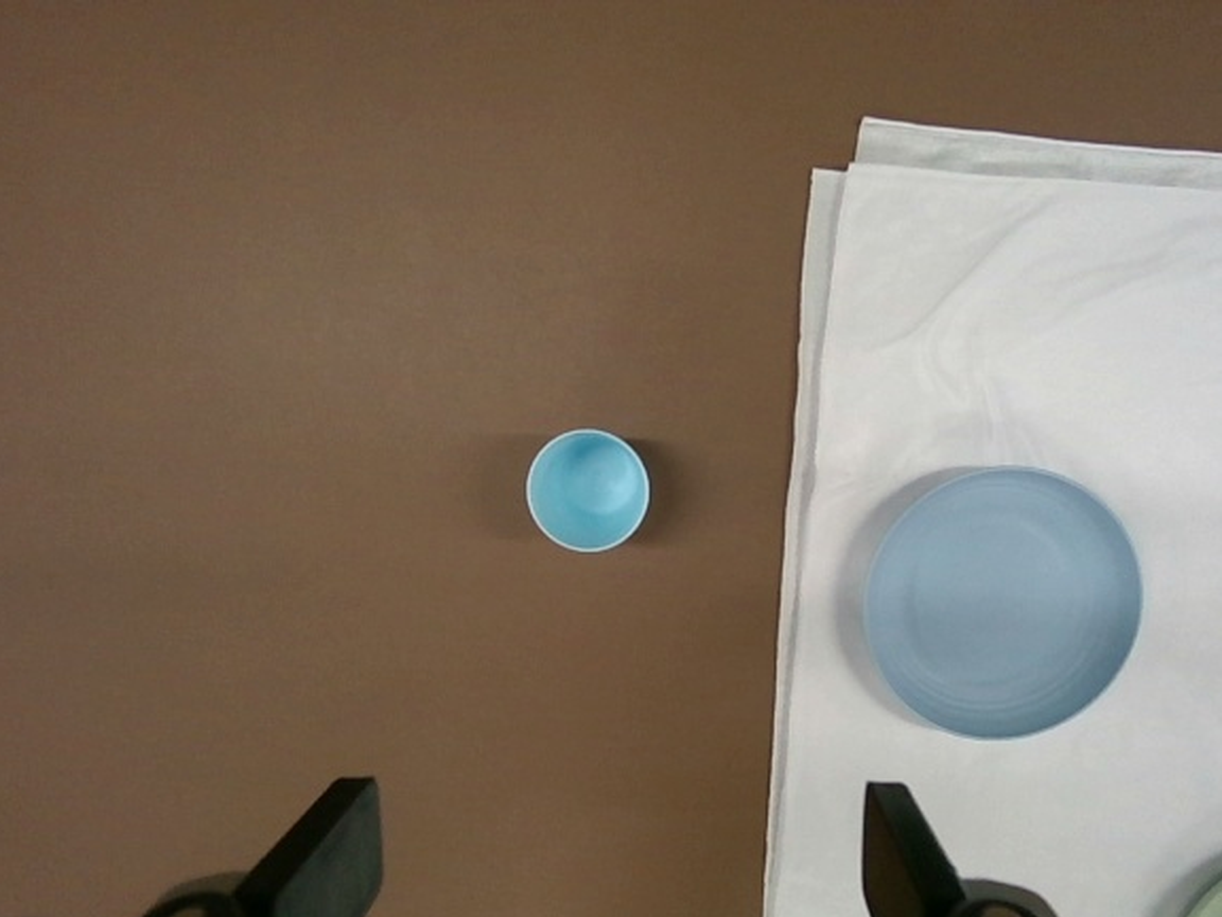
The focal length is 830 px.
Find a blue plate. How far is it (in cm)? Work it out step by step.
Pixel: (1002, 599)
Edge pixels: (866, 602), (1140, 602)
Size in the image = 1140 - 866 = 274 px
Actual size ≈ 19.9 cm
Distance from the camera = focal length × actual size / size in the image = 830 × 19.9 / 274 = 60.3 cm
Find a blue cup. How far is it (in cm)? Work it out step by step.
Pixel: (588, 478)
Edge pixels: (527, 490), (648, 490)
Size in the image = 648 - 527 = 121 px
Actual size ≈ 8.3 cm
Distance from the camera = focal length × actual size / size in the image = 830 × 8.3 / 121 = 56.9 cm
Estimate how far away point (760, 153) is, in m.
0.563
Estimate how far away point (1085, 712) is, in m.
0.611
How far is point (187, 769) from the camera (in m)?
0.618
